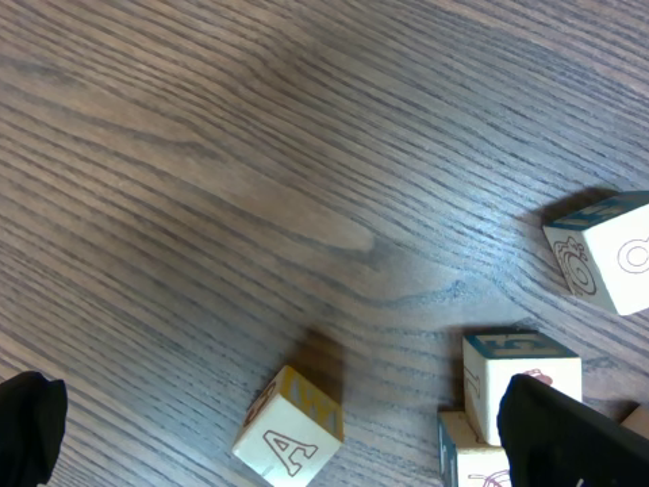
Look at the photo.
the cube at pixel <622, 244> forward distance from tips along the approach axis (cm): 5.3
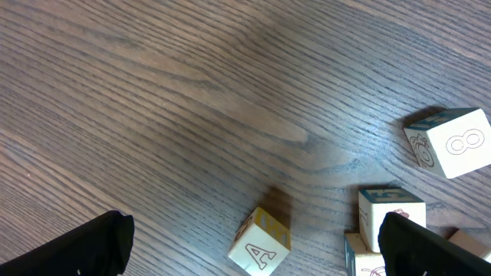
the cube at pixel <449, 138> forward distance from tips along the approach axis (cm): 5.3
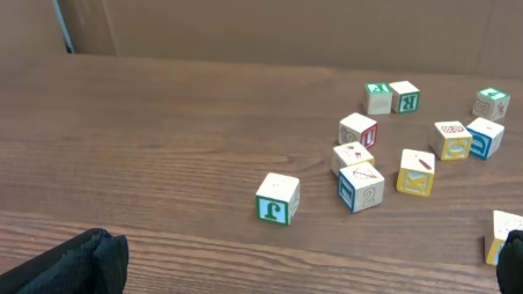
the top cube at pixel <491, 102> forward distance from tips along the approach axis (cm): 35.1
